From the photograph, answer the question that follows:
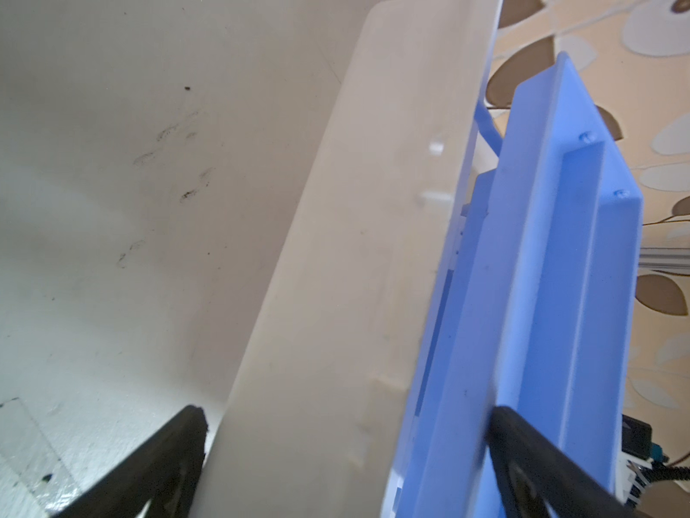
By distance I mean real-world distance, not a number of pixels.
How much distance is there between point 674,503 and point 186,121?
0.903 meters

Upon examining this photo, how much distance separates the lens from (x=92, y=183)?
0.442ft

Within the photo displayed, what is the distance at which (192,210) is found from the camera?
0.162m

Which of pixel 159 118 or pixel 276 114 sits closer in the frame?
pixel 159 118

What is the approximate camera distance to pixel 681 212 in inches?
19.55

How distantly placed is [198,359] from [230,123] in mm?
131

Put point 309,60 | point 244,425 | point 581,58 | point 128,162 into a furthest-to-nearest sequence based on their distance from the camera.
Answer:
point 581,58 → point 309,60 → point 128,162 → point 244,425

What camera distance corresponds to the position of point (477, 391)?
97 millimetres

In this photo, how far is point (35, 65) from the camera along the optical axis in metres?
0.122

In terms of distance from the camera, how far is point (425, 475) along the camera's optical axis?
0.324 feet

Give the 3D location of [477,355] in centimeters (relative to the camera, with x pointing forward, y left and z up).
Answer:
(10.2, -4.7, -3.2)

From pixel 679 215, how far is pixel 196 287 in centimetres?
76.2

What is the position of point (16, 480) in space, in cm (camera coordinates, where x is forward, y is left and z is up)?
(12.3, 13.9, -8.7)

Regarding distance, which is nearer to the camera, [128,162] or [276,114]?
[128,162]

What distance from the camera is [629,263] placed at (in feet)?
0.533

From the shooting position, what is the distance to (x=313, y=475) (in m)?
0.077

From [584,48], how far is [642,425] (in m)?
0.384

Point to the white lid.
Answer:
(338,269)
